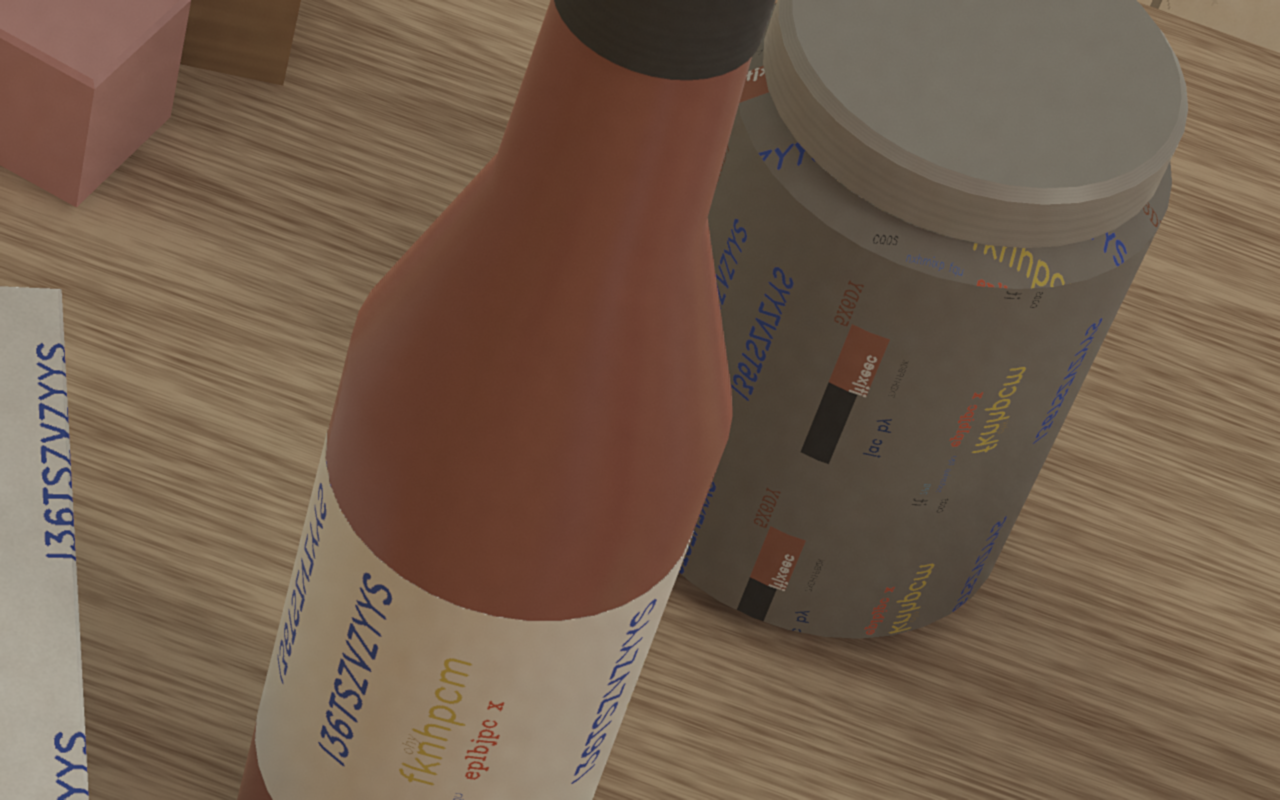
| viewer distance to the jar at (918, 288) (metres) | 0.59 |
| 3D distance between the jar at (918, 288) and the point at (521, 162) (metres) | 0.14 |
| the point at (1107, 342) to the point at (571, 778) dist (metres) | 0.24 |
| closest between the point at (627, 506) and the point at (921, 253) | point at (627, 506) |
